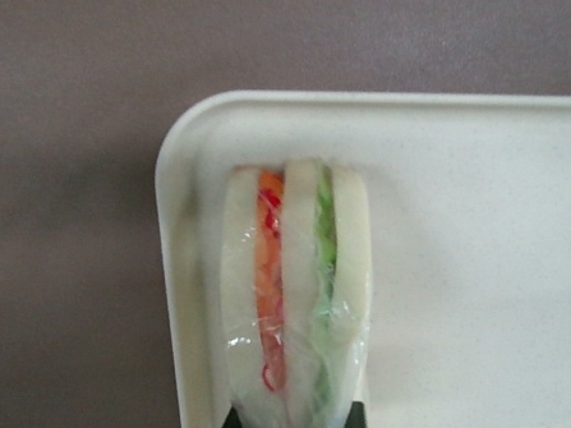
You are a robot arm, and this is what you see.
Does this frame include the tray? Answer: yes
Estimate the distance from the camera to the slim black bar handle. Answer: no slim black bar handle in view
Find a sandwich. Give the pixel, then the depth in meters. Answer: 294,339, 0.14 m
